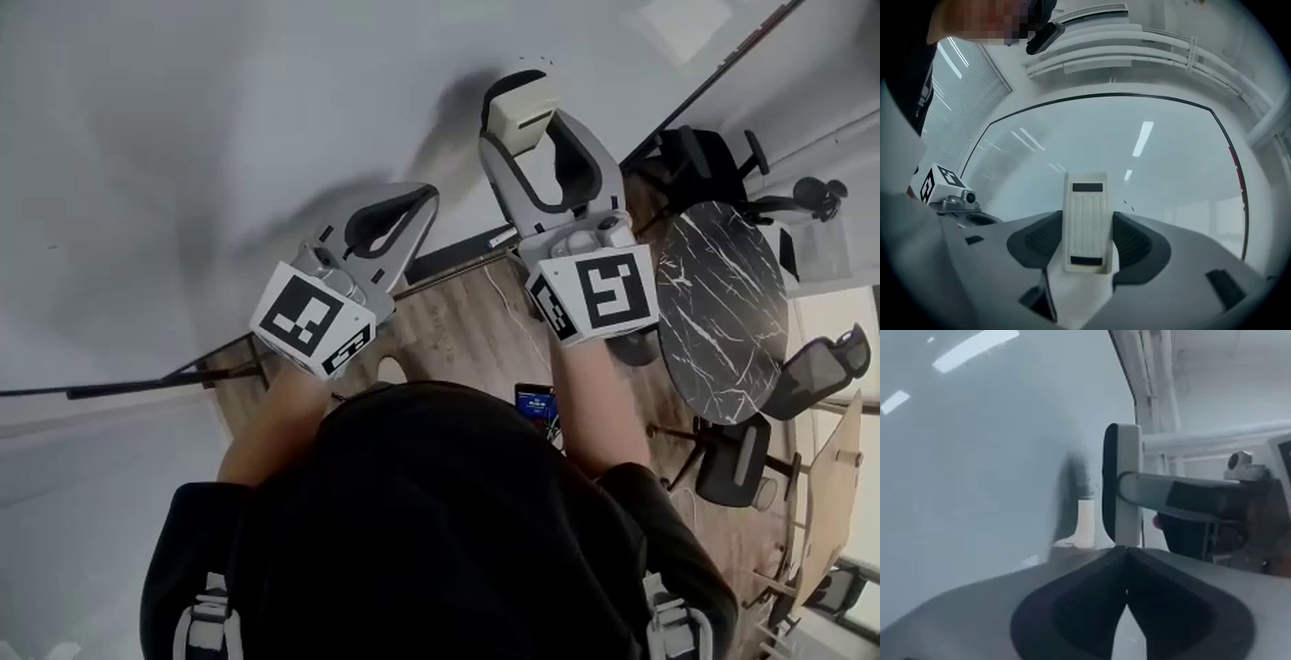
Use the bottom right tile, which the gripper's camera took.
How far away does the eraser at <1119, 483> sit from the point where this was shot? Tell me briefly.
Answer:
I'd say 0.5 feet.
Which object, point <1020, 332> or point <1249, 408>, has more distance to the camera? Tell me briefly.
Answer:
The farther one is point <1249, 408>.
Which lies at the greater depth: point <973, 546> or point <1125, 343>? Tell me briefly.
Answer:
The farther one is point <1125, 343>.
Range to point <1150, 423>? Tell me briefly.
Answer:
Approximately 7.0 feet.
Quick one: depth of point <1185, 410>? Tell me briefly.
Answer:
6.7 feet.
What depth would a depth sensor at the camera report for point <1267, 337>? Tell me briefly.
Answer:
It's 4.6 feet away.
